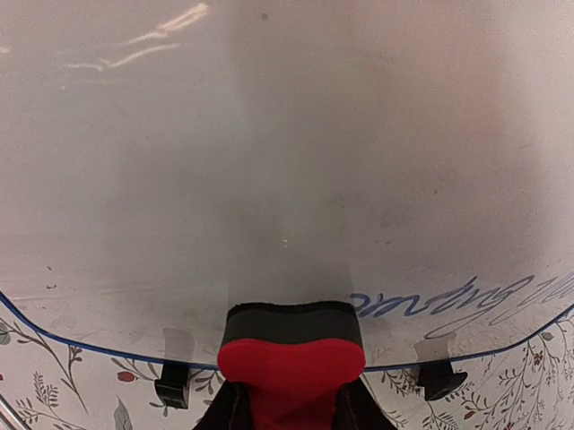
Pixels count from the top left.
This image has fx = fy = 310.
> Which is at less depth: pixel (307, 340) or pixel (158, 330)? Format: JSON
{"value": "pixel (307, 340)"}
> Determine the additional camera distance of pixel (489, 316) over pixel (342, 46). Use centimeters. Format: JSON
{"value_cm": 6.4}
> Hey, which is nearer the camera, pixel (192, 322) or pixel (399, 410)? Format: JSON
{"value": "pixel (192, 322)"}
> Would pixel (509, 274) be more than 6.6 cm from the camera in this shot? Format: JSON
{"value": true}
